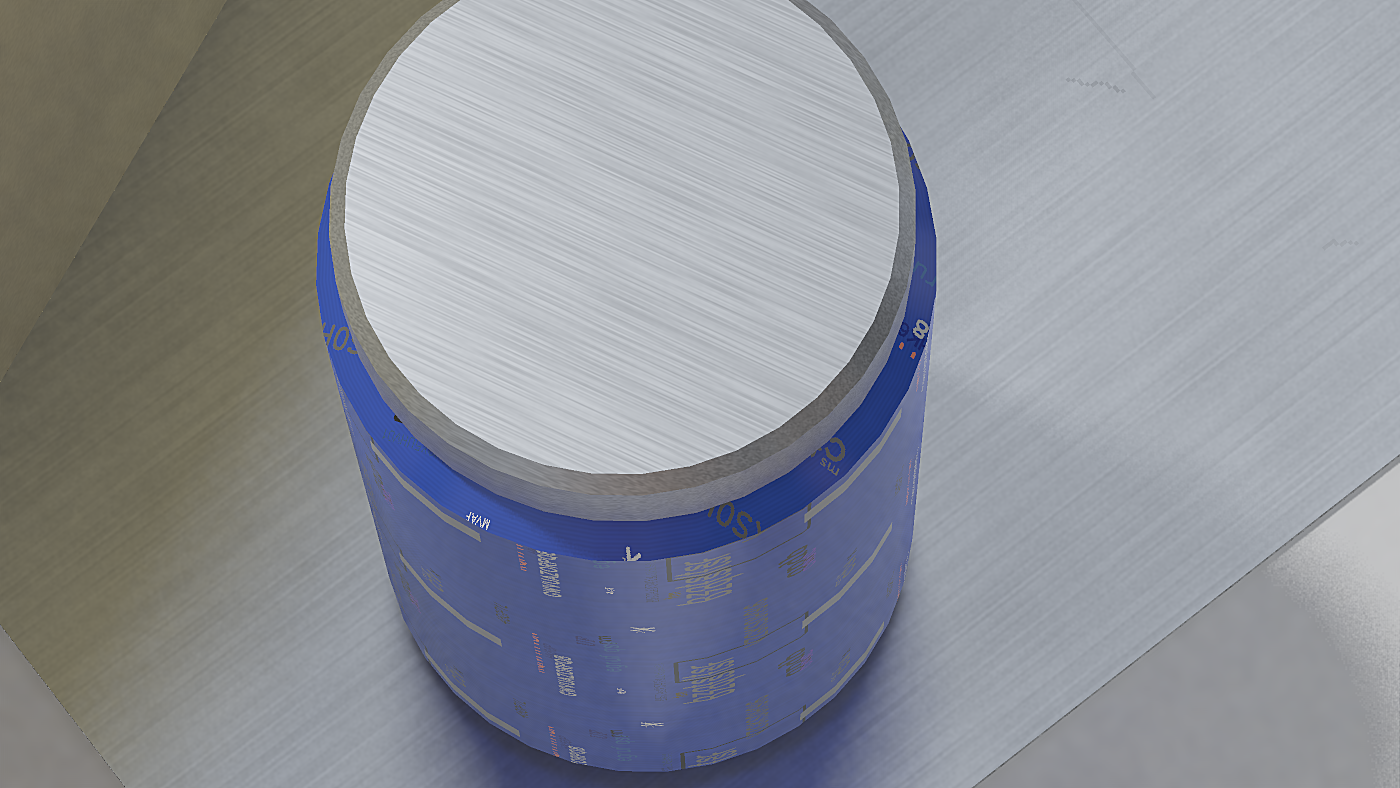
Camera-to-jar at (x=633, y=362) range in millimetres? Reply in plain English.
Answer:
Around 606 mm.
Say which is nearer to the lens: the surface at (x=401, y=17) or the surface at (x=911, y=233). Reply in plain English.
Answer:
The surface at (x=911, y=233).
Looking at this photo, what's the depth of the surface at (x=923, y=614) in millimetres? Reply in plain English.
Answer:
About 739 mm from the camera.
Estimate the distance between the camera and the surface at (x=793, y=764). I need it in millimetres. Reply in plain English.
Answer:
About 733 mm.
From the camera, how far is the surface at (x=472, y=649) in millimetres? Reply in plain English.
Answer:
About 689 mm from the camera.
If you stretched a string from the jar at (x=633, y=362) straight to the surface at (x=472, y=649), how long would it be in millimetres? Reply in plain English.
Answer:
I get 94 mm.
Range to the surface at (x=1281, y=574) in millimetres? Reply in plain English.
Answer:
741 mm.
